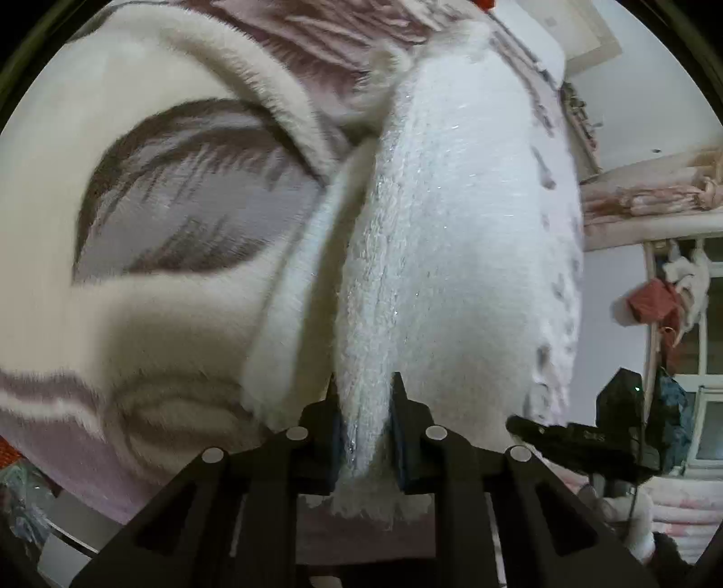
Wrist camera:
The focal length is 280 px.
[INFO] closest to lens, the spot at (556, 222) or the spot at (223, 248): The spot at (223, 248).
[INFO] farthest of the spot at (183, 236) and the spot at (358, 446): The spot at (183, 236).
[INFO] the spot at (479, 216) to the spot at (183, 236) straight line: 232 mm.
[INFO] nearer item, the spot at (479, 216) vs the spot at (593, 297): The spot at (479, 216).
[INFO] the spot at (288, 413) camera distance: 155 mm.
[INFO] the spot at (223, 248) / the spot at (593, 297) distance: 1626 mm.
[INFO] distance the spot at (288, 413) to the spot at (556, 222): 540 mm.
